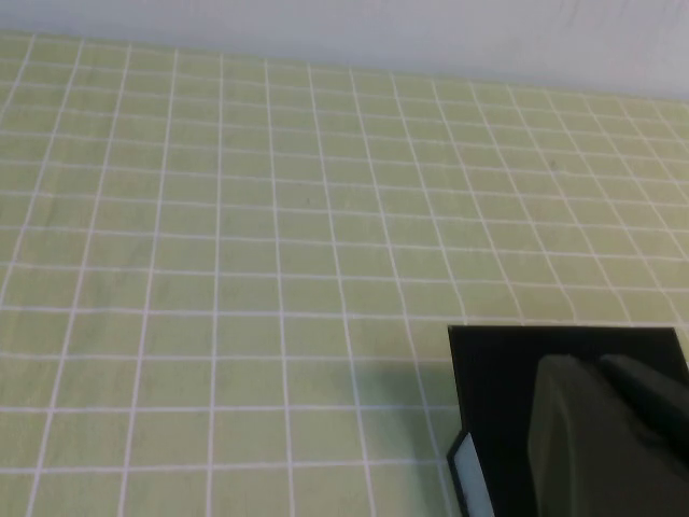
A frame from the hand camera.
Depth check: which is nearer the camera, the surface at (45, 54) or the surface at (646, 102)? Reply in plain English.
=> Should be the surface at (45, 54).
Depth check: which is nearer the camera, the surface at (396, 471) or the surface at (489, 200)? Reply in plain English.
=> The surface at (396, 471) is closer to the camera.
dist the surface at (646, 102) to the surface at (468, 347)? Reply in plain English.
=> It comes to 556 millimetres.
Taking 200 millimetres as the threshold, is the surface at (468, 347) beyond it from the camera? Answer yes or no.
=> yes
